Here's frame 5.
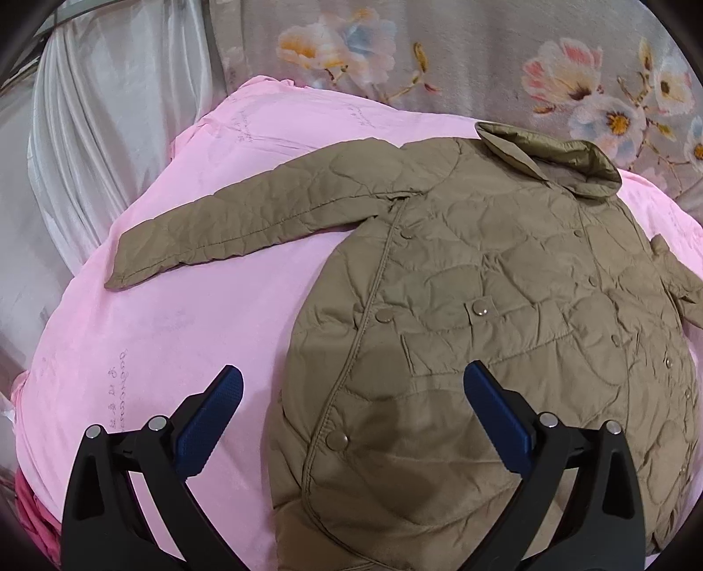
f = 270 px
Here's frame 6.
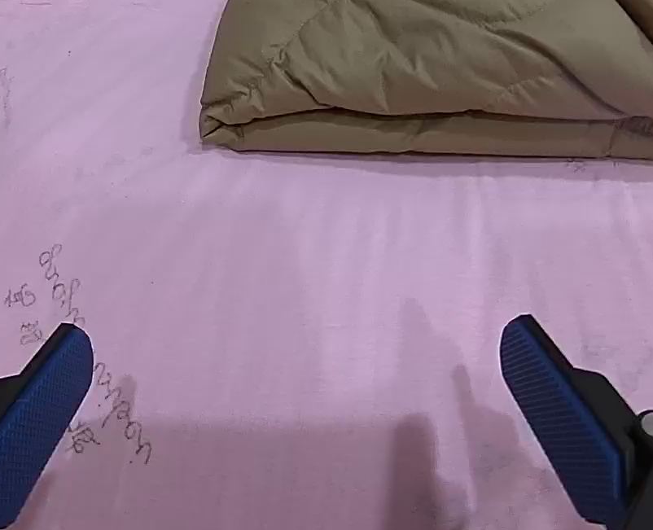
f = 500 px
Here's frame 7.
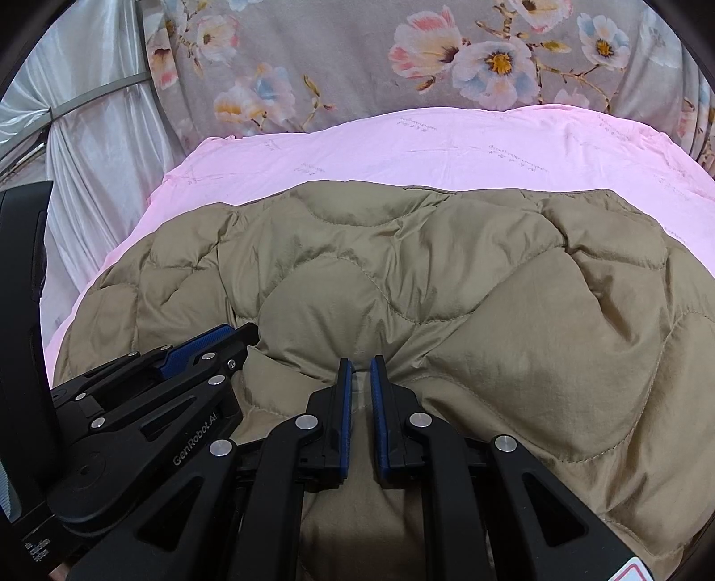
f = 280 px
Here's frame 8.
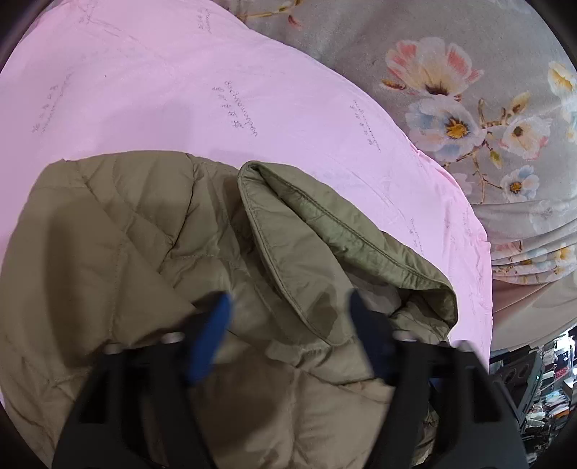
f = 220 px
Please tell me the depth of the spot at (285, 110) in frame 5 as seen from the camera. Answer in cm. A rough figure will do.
42
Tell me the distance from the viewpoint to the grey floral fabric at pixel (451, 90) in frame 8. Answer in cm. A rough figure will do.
31
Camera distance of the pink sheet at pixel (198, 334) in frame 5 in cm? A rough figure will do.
21
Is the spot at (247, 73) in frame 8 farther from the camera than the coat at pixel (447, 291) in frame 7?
yes
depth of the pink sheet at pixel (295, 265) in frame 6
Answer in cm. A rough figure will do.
19
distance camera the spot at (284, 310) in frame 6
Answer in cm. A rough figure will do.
18
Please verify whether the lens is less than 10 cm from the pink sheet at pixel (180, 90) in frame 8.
no
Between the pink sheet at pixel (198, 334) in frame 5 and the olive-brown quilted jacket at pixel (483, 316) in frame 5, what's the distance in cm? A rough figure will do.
24
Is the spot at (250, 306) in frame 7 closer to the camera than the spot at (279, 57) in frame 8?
yes
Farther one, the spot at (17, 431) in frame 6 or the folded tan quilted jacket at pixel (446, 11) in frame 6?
folded tan quilted jacket at pixel (446, 11) in frame 6
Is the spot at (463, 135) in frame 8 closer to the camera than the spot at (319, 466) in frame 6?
no
